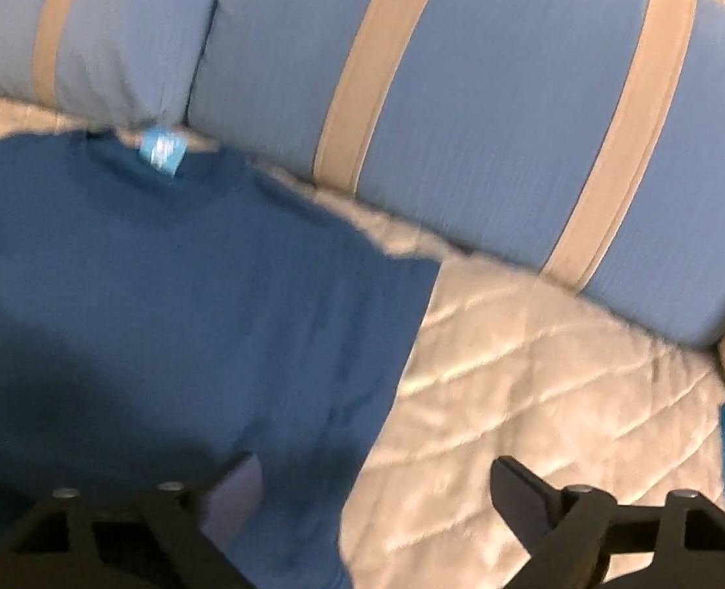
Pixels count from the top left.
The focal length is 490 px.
Out of the dark blue cotton sweatshirt at (119, 297) and the quilted grey bedcover at (544, 375), which one is the farther away?
(A) the dark blue cotton sweatshirt (B) the quilted grey bedcover
=> B
Estimate the distance from the camera to point (600, 233).
(A) 235 millimetres (B) 379 millimetres (C) 613 millimetres
=> B
Measure point (7, 265) to the quilted grey bedcover at (544, 375), straight line.
(A) 366 millimetres (B) 659 millimetres (C) 1186 millimetres (D) 203 millimetres
=> A
Point (80, 271) — depth?
(A) 677 millimetres (B) 262 millimetres (C) 421 millimetres
=> B
Of point (316, 431) and point (409, 96), which has the smaller depth?
(A) point (409, 96) (B) point (316, 431)
=> B
How far does the camera sit from point (715, 391)?
(A) 179 millimetres (B) 356 millimetres (C) 705 millimetres
=> B
Between point (7, 265) and point (490, 95), which is further from where the shot was taken?
(A) point (7, 265) (B) point (490, 95)
=> B
